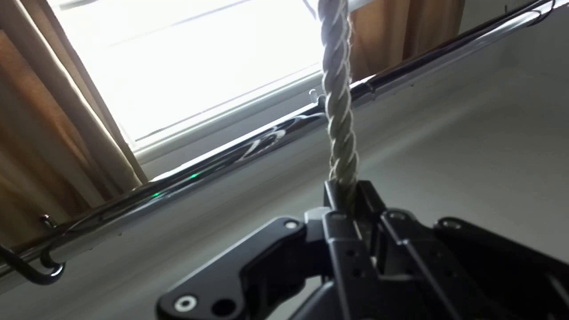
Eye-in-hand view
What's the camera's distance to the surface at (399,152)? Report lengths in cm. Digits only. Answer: 145
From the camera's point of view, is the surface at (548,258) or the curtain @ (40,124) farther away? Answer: curtain @ (40,124)
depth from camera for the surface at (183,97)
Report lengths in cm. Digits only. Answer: 116
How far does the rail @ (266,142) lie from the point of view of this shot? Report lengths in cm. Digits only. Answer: 27
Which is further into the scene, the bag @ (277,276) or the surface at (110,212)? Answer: can't see any bag
